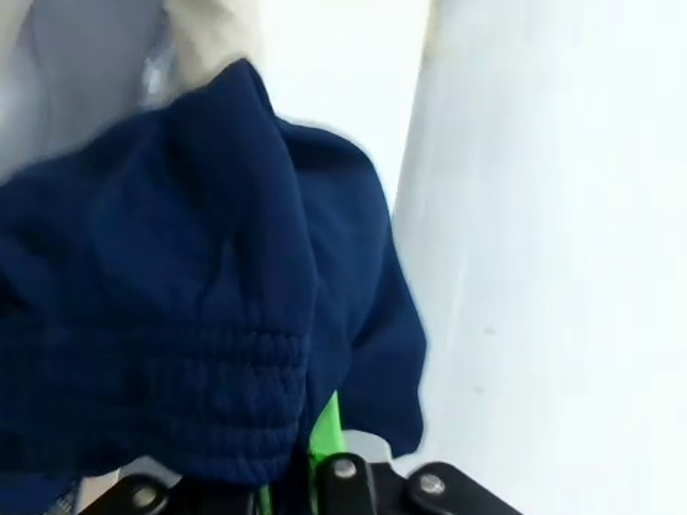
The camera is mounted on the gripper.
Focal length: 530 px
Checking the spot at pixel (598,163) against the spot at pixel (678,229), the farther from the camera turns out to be the spot at pixel (598,163).
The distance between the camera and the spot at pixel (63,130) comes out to 1.55 meters.
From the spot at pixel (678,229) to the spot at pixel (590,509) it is 0.78 meters.
